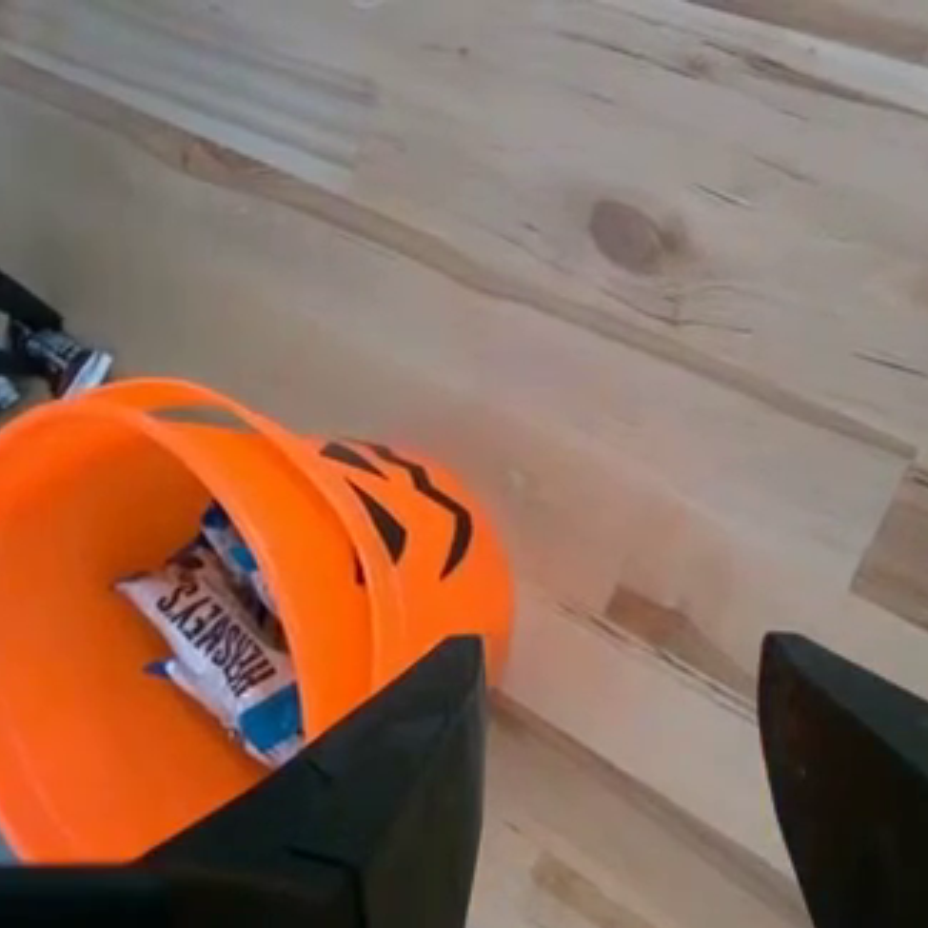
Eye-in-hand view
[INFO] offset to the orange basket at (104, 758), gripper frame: left: 0.151 m; down: 0.119 m; forward: 0.150 m
